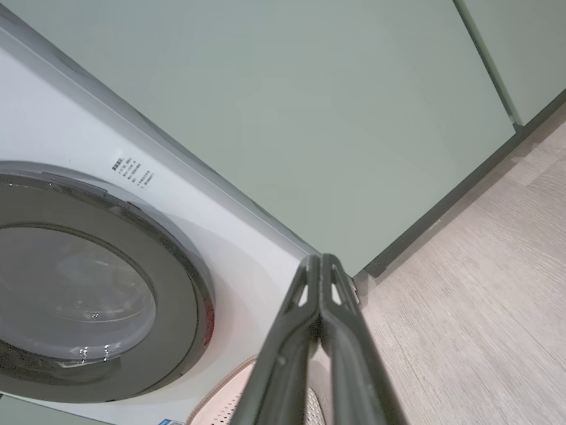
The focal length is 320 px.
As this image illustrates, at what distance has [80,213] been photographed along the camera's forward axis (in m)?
0.466

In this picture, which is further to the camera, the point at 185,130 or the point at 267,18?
the point at 185,130

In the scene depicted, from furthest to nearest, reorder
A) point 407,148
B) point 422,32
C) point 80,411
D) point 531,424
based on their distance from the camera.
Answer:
point 80,411 → point 407,148 → point 422,32 → point 531,424

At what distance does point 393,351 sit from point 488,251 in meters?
0.265

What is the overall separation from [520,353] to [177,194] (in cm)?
56.7

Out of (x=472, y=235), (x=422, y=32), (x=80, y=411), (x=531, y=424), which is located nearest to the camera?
(x=531, y=424)

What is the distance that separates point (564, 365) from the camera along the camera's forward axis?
355mm

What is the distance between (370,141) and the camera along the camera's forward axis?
520mm

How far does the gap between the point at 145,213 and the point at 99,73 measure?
0.614 feet

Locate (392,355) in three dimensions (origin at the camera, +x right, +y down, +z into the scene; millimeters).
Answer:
(213, 278, 570)

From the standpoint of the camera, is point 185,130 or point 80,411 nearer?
point 185,130

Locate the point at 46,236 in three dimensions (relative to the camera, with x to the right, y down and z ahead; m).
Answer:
(-0.357, 0.037, 0.508)

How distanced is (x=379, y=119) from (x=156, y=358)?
1.961 feet

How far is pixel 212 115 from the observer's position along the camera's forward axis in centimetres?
47.1

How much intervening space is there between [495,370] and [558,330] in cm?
10.7

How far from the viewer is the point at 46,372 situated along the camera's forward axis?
1.991 feet

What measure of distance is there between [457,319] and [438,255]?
0.511 ft

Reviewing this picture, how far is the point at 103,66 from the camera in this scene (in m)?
0.428

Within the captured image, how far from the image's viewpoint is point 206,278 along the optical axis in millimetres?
551

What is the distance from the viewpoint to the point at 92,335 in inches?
25.79

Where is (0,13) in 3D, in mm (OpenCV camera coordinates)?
(-324, -228, 395)

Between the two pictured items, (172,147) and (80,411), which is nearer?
(172,147)

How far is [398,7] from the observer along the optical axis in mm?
442
